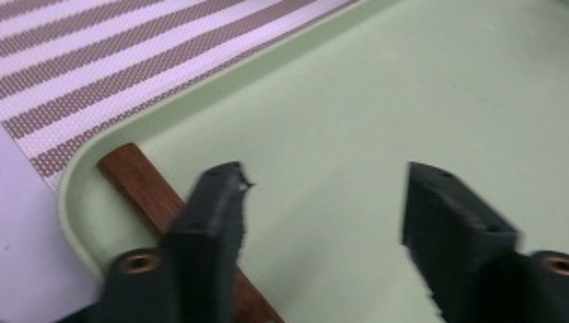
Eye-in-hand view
Q: For this image, determine the depth of the point at (227, 264).
A: 0.079 m.
Q: For this image, determine the depth of the point at (108, 180).
A: 0.156 m.
Q: For this image, determine the depth of the point at (401, 169).
A: 0.190 m.
Q: For this image, determine the depth of the point at (251, 17).
A: 0.234 m.
Q: For this image, determine the depth of the point at (10, 320).
A: 0.128 m.
Q: For this image, determine the depth of the point at (310, 288).
A: 0.149 m.
